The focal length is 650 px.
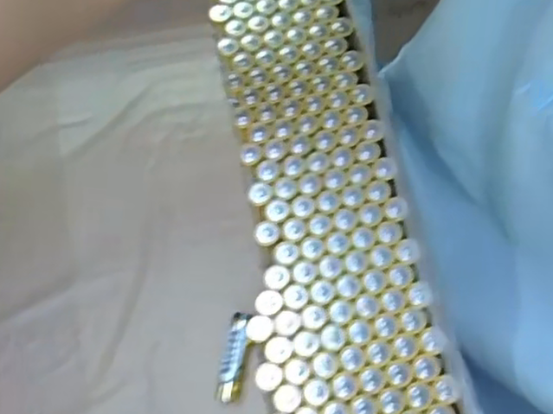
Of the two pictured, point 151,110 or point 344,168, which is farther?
point 151,110

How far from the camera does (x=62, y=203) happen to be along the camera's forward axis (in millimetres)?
414

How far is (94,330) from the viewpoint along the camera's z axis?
37.9cm

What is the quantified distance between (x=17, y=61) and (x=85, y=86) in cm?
11.8

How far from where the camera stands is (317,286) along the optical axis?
0.34m

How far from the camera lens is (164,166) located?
42.1cm

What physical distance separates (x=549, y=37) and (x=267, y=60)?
0.564 feet

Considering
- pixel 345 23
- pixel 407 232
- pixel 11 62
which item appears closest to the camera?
pixel 11 62

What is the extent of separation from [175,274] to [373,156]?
0.450ft

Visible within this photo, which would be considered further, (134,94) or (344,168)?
(134,94)

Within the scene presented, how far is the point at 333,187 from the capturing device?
0.36m

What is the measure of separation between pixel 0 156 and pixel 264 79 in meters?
0.18

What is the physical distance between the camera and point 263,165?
363 mm

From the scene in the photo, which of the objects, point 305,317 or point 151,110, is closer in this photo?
point 305,317

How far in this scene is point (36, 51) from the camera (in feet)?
1.04

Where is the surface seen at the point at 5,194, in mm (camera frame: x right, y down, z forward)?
(-170, -8, 411)

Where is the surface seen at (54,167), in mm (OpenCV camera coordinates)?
(-143, -26, 422)

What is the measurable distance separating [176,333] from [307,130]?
140 millimetres

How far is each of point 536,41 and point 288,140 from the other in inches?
5.74

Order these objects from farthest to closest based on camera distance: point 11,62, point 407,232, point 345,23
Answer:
point 345,23 > point 407,232 > point 11,62

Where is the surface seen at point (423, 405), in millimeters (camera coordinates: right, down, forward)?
(73, 98, 317)

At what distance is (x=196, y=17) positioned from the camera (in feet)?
1.40

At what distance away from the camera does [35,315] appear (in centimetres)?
38.3
